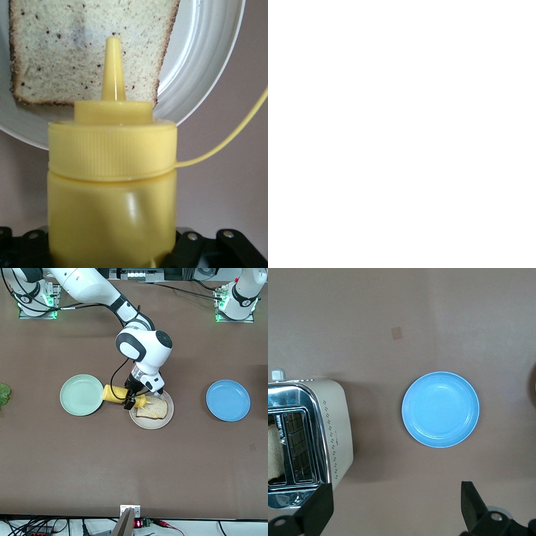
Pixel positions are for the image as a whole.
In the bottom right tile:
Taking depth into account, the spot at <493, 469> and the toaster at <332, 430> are 44.4 centimeters apart.
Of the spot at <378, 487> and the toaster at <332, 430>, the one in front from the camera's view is the toaster at <332, 430>.
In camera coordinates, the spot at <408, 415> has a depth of 56.7 centimeters.
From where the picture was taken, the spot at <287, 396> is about 39.9 centimeters away.
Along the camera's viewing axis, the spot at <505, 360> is 55.0 centimeters out.
